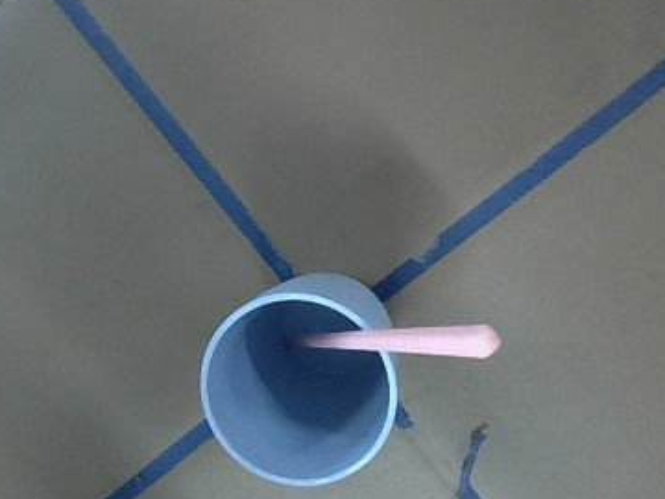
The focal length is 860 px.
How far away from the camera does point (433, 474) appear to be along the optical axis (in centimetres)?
43.7

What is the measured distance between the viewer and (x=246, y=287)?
0.436 m

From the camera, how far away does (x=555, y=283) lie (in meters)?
0.413

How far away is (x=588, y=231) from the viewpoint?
40.8 cm

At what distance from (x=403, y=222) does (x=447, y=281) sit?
36mm

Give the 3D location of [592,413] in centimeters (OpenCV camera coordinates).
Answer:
(12.7, 8.0, 42.0)

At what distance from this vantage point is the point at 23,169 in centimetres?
44.3

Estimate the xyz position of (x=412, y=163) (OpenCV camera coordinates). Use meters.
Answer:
(0.038, -0.041, 0.414)

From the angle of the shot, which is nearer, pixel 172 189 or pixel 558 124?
pixel 558 124

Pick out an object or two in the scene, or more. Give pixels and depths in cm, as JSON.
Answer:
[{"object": "cup", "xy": [302, 383], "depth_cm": 42.0}]

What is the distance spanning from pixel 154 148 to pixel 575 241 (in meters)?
0.210

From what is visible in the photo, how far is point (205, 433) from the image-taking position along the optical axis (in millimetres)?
452

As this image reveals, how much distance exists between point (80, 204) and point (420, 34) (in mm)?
190

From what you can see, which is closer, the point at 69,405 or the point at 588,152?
the point at 588,152

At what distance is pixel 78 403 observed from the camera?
0.460m

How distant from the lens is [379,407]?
0.359m

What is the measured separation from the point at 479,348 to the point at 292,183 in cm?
20.8
